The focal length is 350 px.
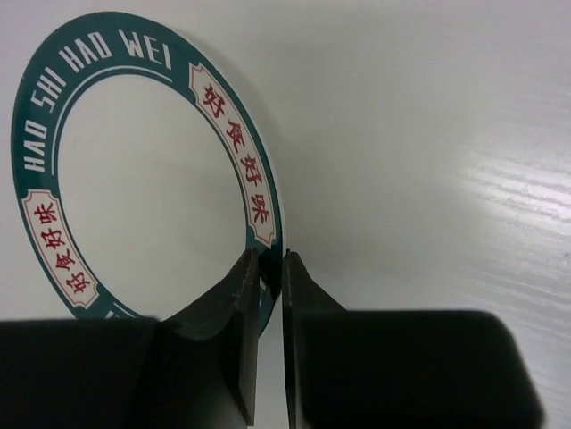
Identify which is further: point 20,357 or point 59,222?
point 59,222

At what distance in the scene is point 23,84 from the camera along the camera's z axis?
0.190 m

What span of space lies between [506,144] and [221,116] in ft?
0.374

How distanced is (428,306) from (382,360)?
0.408 ft

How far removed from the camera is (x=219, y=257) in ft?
0.566

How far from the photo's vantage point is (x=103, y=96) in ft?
0.582

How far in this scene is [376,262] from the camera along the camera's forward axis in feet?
0.472

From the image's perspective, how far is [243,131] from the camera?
0.153m

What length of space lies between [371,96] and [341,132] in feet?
0.057

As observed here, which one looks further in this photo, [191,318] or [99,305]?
[99,305]

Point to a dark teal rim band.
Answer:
(40, 116)

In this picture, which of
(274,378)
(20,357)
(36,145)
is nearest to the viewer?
(20,357)

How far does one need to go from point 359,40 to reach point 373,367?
12.9 cm

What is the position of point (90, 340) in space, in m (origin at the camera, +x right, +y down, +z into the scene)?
(-0.019, 0.012, 0.032)

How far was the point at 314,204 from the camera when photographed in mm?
149

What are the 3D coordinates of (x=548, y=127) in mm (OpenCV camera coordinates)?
(88, -30, 117)

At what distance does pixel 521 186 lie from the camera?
0.123 metres

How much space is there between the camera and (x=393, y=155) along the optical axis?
0.132 meters
